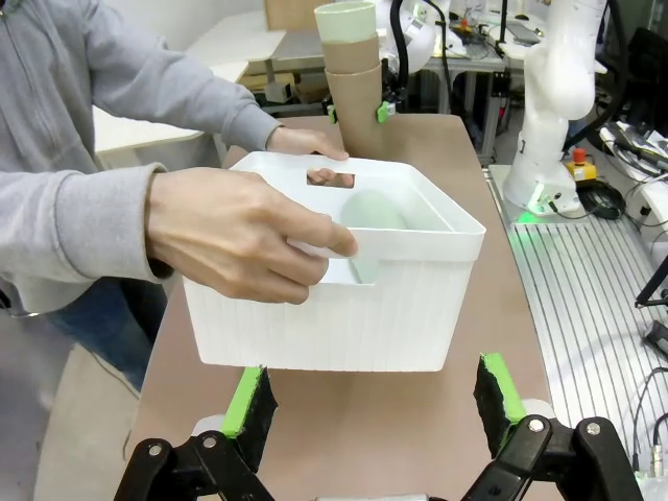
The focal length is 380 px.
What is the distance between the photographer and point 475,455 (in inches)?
16.81

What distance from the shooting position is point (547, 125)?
0.725m

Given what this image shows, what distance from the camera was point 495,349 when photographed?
522mm

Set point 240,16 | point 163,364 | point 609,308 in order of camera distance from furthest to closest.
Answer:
point 240,16 → point 609,308 → point 163,364

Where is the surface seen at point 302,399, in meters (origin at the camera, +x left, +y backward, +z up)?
(0.055, -0.497, -0.177)

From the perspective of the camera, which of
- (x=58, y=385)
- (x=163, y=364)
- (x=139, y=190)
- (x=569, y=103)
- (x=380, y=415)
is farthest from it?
(x=58, y=385)

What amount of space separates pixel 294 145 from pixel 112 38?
35.1cm

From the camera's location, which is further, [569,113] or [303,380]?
[569,113]

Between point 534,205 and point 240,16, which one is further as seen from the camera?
point 240,16

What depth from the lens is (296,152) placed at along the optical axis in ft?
1.825

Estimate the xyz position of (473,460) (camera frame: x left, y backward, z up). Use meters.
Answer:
(-0.169, -0.423, -0.245)

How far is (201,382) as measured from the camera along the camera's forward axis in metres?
0.517

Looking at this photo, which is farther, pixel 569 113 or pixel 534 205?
pixel 534 205

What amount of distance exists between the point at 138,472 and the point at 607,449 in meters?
0.123

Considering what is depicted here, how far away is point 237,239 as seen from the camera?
0.210 meters

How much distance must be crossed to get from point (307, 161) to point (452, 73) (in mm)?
1597

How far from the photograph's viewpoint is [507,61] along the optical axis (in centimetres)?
162.9

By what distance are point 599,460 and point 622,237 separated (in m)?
1.021

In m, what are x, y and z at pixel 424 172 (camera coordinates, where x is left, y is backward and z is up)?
(-0.180, -0.795, 0.214)

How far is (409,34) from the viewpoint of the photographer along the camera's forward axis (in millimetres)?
582

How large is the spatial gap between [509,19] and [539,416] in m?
2.837

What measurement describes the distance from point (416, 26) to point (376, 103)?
0.224m

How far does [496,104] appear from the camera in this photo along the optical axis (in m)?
1.835
